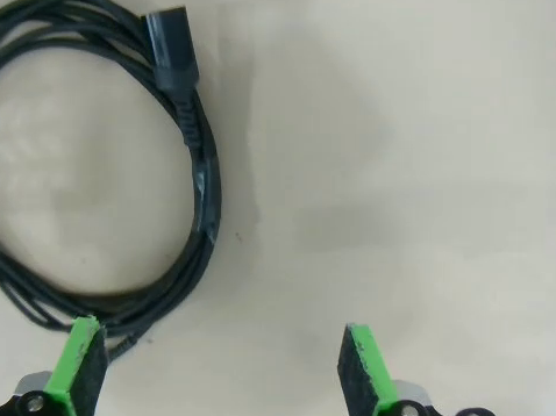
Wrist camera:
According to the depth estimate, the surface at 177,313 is 22 centimeters from the camera.
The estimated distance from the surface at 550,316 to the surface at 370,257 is 15 centimeters.
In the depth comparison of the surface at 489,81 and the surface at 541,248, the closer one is the surface at 489,81.
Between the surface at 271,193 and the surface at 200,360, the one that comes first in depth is the surface at 271,193.
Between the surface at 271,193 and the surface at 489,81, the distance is 12 centimeters.
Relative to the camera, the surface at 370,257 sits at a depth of 21 centimeters.
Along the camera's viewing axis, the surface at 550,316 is 24 centimeters out.
